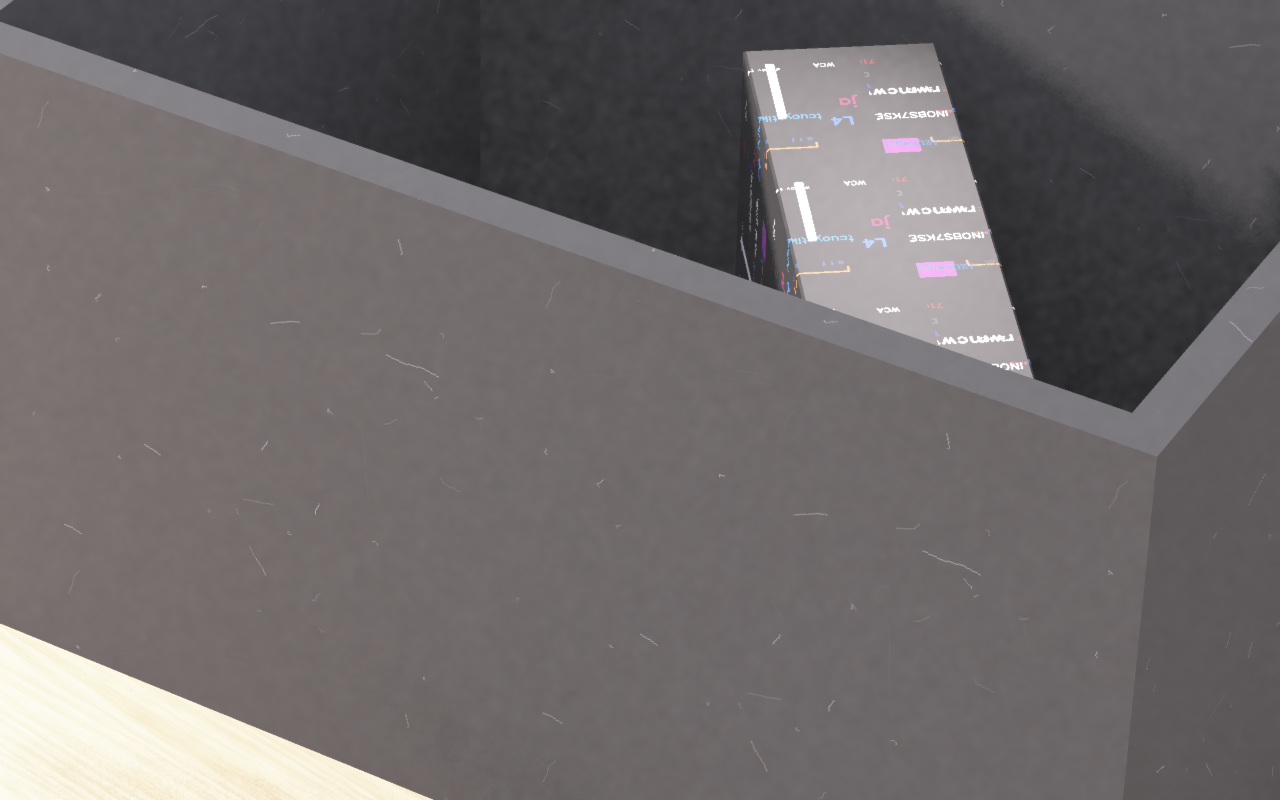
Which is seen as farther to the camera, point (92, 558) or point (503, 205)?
point (92, 558)

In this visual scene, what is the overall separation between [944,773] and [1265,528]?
0.375 ft

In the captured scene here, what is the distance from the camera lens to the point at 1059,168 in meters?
1.602

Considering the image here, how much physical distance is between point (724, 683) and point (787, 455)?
90 millimetres

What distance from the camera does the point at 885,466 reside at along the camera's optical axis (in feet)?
4.311

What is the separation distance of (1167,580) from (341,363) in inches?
10.07

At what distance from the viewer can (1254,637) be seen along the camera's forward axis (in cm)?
139.5

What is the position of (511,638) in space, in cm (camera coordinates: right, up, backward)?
(-3.8, -7.0, -142.7)

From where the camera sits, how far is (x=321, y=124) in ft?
5.330

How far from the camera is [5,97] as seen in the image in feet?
4.657

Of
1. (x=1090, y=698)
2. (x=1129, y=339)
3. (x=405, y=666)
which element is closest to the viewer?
(x=1090, y=698)

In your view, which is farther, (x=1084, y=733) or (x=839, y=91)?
(x=839, y=91)

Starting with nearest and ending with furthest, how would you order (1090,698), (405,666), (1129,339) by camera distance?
(1090,698), (405,666), (1129,339)

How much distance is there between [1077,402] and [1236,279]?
0.320 metres

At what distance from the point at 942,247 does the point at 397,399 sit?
0.173 metres

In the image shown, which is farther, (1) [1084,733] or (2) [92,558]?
(2) [92,558]

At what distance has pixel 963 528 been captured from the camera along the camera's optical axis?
1.311 m

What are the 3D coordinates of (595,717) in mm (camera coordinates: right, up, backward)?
(-13, -93, -1425)

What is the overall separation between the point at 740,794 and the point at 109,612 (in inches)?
8.95

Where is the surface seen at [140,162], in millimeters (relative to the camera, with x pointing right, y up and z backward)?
(-145, 69, -1404)

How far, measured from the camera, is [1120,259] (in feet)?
5.278

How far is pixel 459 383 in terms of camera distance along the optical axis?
138.3 centimetres

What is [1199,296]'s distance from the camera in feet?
5.248
